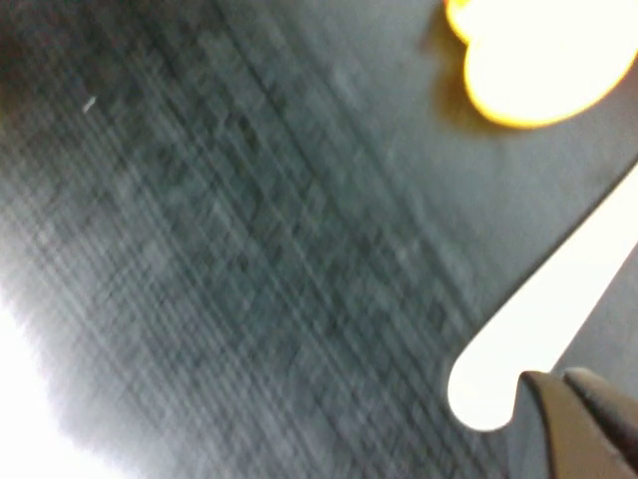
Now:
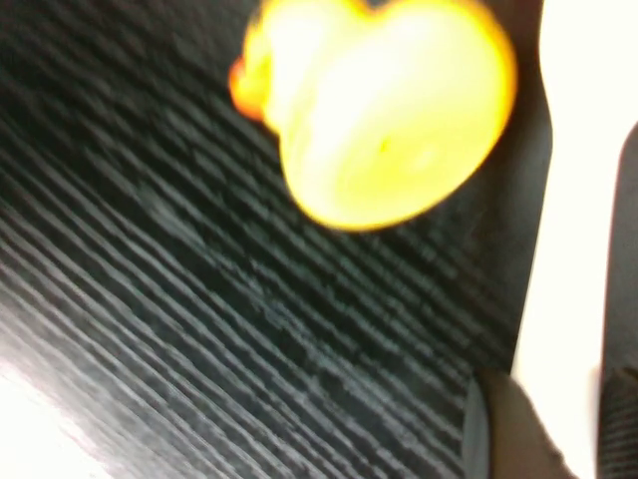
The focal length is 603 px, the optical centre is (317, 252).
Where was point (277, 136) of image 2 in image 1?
[440, 50]
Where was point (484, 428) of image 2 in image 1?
on the gripper
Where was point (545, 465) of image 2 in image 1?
on the gripper
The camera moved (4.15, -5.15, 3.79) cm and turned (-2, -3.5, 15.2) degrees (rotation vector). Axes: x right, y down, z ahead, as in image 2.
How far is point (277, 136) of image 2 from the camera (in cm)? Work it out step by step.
In image 1: (440, 50)
Lens distortion: small
Without the rotation = (440, 50) rotated by (2, 3.5, -15.2) degrees = (418, -7)
Disparity in y = -7 - 136 = -143 px
Pixels from centre = -7 - 252 = -259 px
Depth = (focal length · move down - pixels from centre · move ahead) / disparity = (603 · (-5.15) - (-259) · 3.79) / (-143) = (-3105.45 - (-981.61)) / (-143) = -2123.84 / (-143) = 14.9 cm
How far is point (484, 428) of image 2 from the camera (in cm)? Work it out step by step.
In image 1: it moves with the camera, so can't triangulate
Depth ≈ 9.5 cm
